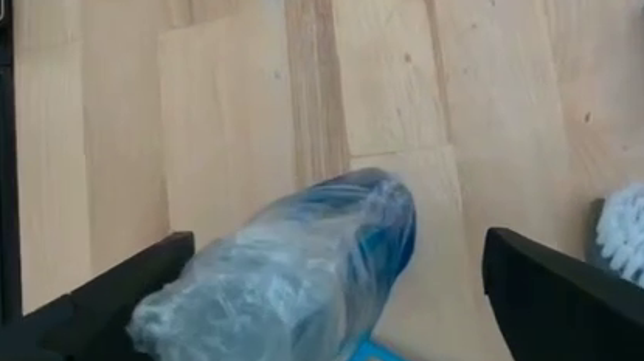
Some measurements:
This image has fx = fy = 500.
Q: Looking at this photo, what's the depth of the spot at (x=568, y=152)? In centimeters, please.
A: Estimated at 22.3 cm.
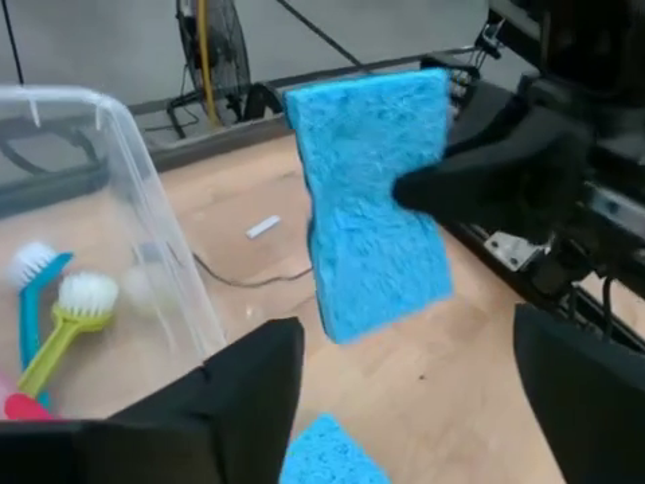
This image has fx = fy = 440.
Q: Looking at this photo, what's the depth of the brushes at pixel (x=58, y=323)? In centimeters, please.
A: Estimated at 31.6 cm.
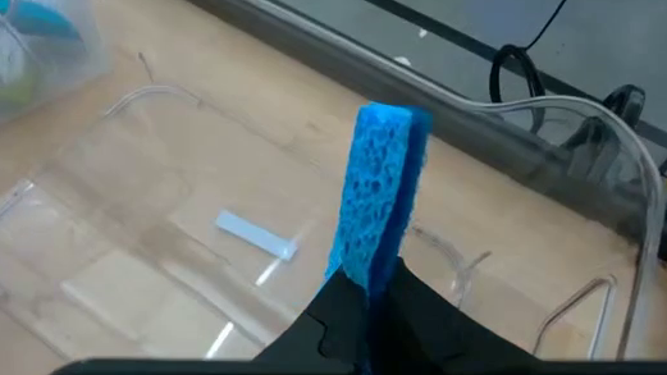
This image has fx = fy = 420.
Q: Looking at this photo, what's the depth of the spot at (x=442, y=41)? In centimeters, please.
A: Estimated at 153.5 cm.
